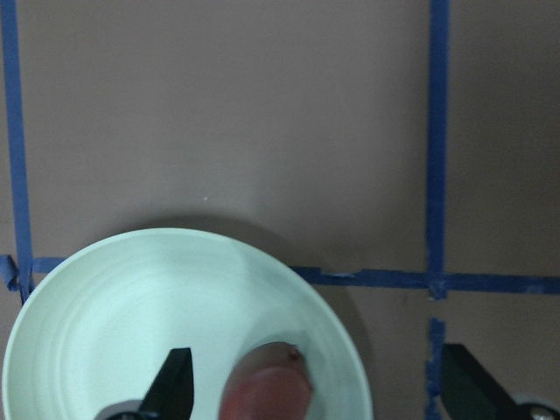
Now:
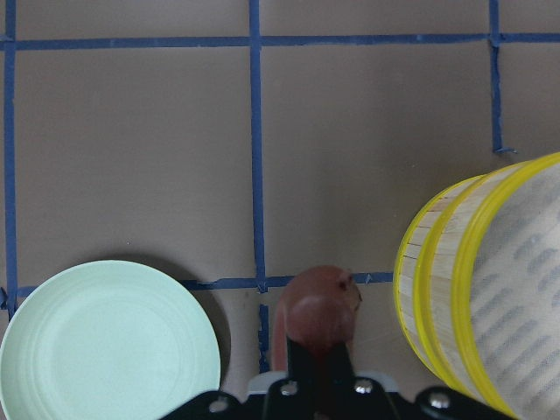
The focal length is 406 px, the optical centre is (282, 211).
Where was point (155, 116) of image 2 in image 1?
out of view
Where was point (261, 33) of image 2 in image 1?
out of view
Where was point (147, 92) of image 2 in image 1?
out of view
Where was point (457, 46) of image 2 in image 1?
out of view
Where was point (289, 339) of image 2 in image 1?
on the gripper
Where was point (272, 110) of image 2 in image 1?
out of view
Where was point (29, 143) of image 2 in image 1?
out of view
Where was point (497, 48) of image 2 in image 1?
out of view
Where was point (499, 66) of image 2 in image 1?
out of view
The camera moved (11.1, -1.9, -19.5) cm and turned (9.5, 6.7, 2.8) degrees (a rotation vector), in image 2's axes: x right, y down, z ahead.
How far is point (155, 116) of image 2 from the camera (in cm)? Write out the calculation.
Match in image 1: out of view, so can't triangulate
Depth: about 40.6 cm
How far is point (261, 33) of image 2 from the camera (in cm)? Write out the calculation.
Match in image 1: out of view, so can't triangulate
Depth: about 41.2 cm
